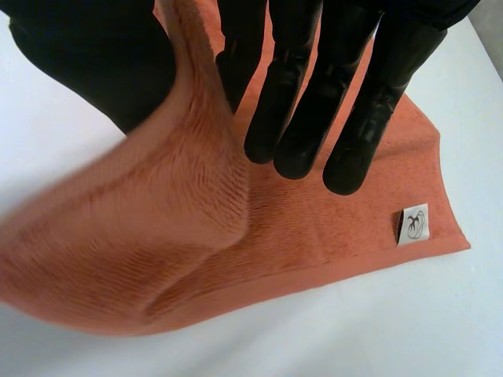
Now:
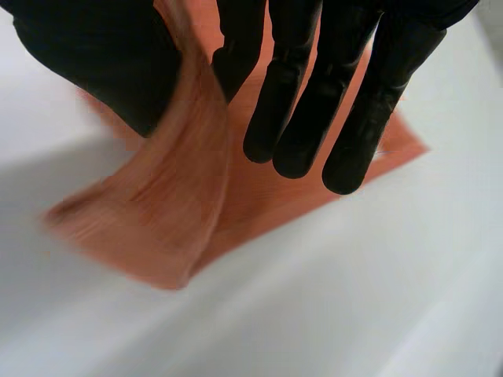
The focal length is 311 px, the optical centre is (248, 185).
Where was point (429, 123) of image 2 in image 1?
[487, 241]
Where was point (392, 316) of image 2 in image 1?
out of view
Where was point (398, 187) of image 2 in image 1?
[461, 321]
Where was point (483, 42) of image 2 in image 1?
out of view
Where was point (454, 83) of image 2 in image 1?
out of view
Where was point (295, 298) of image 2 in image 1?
out of view
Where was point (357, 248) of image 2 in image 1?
out of view
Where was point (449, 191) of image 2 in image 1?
out of view
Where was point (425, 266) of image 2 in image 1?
out of view
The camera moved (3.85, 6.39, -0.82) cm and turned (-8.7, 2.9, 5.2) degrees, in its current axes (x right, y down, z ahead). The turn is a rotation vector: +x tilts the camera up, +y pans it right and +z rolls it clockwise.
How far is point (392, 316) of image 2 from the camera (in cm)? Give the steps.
Same point in image 1: out of view, so can't triangulate
Estimated depth ≈ 29.1 cm
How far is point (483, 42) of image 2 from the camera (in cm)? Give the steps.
Same point in image 1: out of view, so can't triangulate
Estimated depth ≈ 53.7 cm
